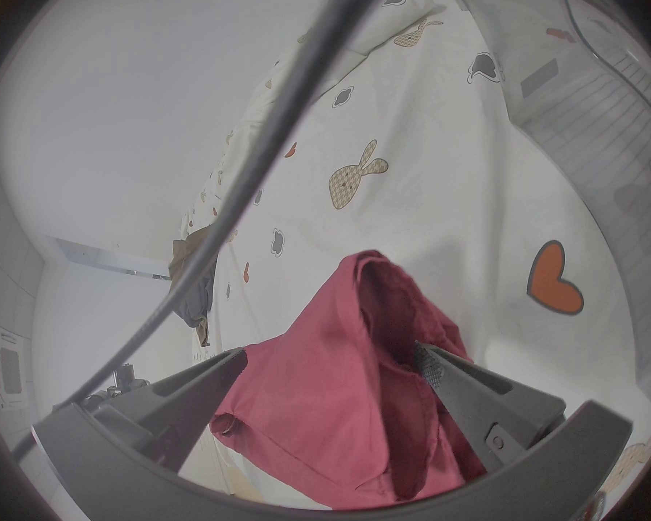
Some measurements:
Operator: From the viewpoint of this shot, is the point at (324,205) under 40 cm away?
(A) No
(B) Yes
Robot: B
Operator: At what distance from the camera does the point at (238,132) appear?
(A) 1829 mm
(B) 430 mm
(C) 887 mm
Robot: B
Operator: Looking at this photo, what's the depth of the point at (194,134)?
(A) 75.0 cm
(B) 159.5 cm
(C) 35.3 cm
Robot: A
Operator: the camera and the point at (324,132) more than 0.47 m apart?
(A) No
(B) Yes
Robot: A
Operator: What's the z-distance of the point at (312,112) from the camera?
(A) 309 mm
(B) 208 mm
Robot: A
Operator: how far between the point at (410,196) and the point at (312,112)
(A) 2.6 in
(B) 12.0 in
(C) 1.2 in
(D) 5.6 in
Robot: B
